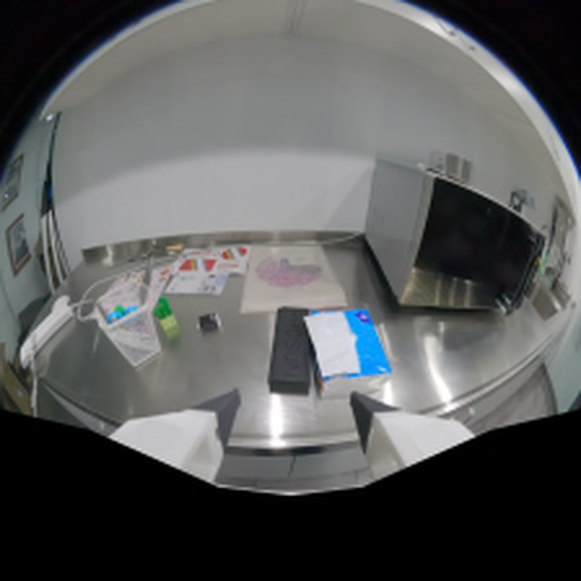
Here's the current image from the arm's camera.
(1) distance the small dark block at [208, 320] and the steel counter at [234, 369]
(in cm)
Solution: From the small dark block at [208, 320] to the steel counter at [234, 369] it is 11.9 centimetres.
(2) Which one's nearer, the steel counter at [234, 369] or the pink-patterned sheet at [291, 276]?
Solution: Checking the steel counter at [234, 369] against the pink-patterned sheet at [291, 276], the one with less depth is the steel counter.
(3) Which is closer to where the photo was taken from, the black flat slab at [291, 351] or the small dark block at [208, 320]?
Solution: Of the black flat slab at [291, 351] and the small dark block at [208, 320], the one in front from the camera's view is the black flat slab.
